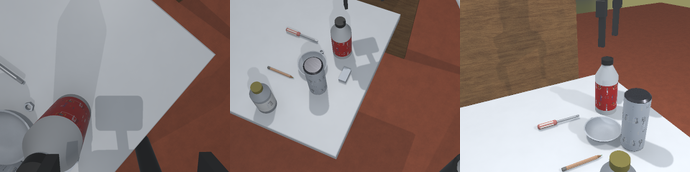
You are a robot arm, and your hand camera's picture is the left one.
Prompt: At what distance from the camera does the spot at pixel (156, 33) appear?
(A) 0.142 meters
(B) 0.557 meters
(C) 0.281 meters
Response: (C)

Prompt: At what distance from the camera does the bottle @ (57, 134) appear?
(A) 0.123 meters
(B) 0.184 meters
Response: (B)

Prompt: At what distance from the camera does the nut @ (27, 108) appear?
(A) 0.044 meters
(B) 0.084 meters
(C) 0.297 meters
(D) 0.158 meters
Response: (C)

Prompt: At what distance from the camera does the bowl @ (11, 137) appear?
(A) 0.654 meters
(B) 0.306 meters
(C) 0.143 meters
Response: (B)

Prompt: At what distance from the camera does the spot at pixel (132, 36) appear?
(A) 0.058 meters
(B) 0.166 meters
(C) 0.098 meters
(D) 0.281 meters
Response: (D)

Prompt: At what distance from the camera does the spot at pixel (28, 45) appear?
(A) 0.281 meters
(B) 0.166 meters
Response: (A)

